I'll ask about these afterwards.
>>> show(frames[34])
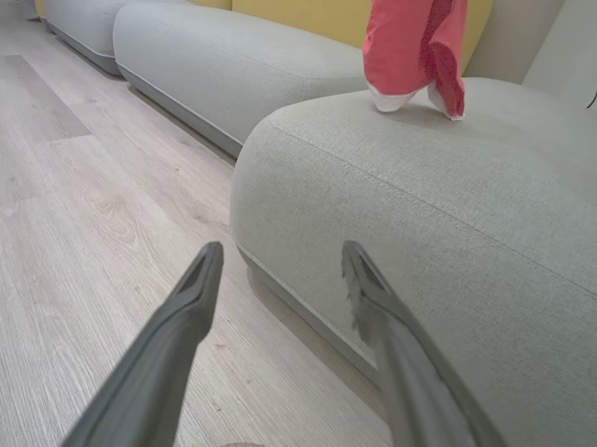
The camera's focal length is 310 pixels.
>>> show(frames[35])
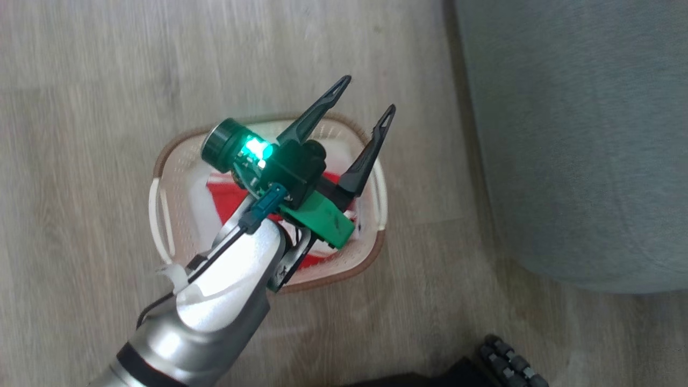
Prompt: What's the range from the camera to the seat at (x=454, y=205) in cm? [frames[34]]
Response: 32.7 cm

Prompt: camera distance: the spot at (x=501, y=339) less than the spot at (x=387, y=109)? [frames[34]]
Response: Yes

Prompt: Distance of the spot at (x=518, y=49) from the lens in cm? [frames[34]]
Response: 105.1 cm

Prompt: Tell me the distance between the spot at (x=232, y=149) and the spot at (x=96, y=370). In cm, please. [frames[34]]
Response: 66.6 cm

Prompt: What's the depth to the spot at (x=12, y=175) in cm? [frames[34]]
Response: 75.7 cm

